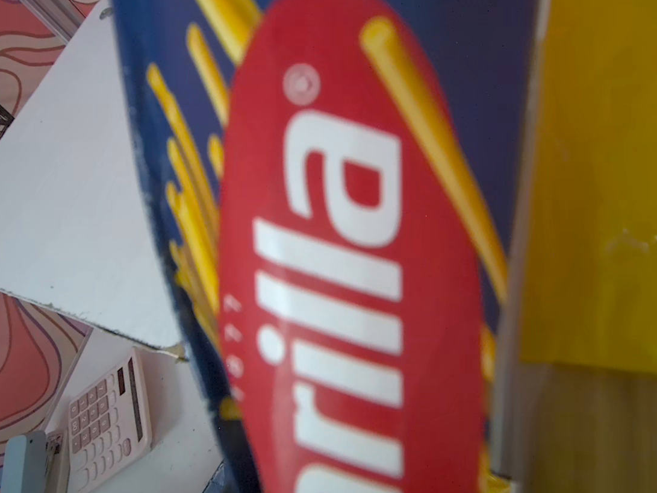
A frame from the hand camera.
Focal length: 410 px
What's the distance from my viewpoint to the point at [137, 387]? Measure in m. Depth: 0.524 m.
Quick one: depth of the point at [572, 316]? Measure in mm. 90 mm from the camera.
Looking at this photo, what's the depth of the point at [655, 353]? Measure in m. I'd say 0.079 m.
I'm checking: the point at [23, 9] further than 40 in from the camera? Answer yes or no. no
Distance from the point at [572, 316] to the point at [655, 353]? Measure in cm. It comes to 1.5 cm.
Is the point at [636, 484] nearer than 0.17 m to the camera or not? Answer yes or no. yes
